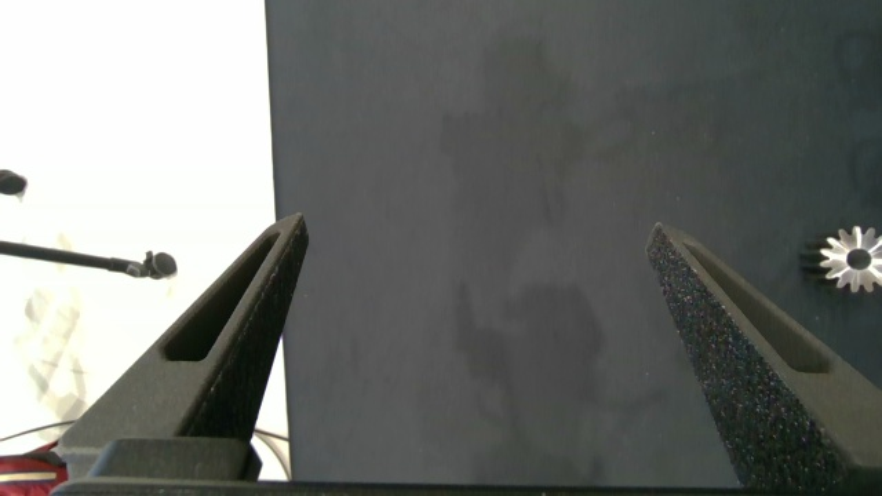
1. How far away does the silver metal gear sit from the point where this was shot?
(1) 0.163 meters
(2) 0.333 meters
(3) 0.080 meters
2
